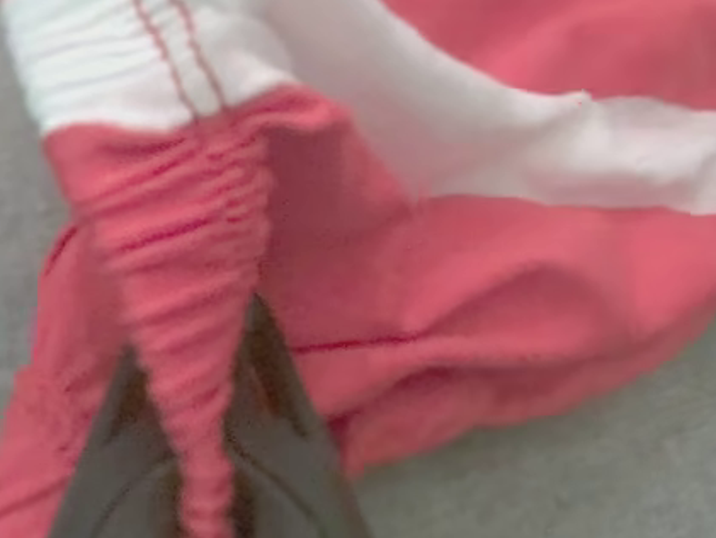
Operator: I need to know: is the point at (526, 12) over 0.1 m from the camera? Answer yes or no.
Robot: Yes.
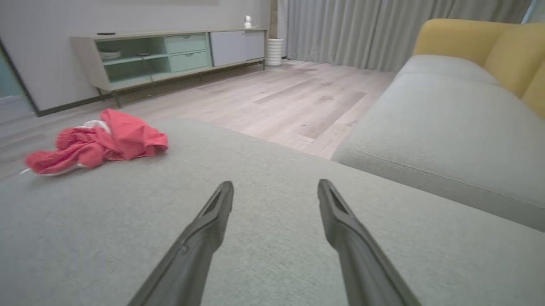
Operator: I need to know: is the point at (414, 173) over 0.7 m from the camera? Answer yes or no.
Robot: No.
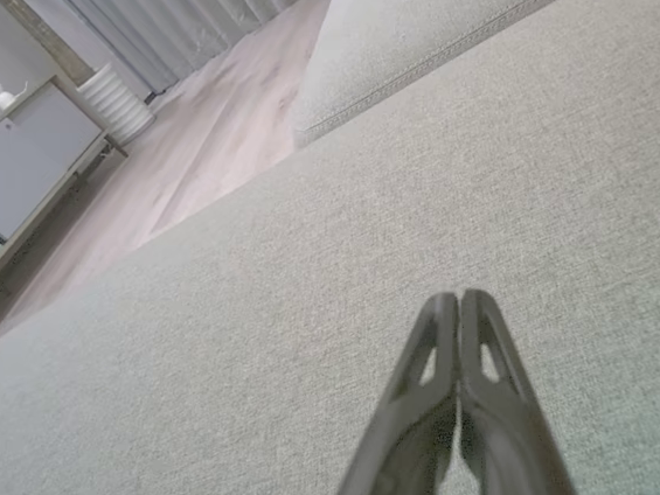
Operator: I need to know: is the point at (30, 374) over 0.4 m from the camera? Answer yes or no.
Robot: Yes.
